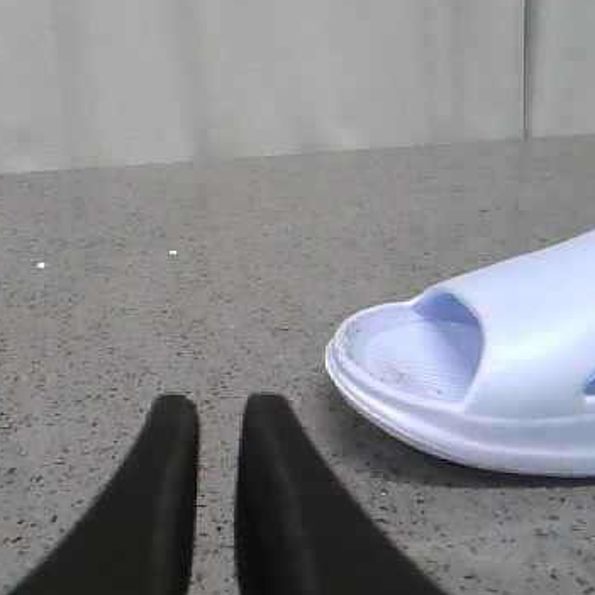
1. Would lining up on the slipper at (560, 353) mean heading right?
Yes.
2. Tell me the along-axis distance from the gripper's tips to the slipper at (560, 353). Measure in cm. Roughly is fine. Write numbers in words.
Thirteen centimetres.
